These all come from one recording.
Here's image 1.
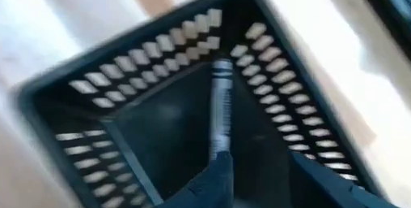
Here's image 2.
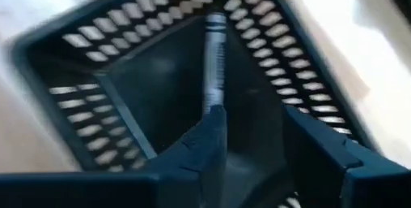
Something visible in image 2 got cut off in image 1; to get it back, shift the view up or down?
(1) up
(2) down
2

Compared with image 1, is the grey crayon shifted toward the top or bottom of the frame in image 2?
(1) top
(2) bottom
1

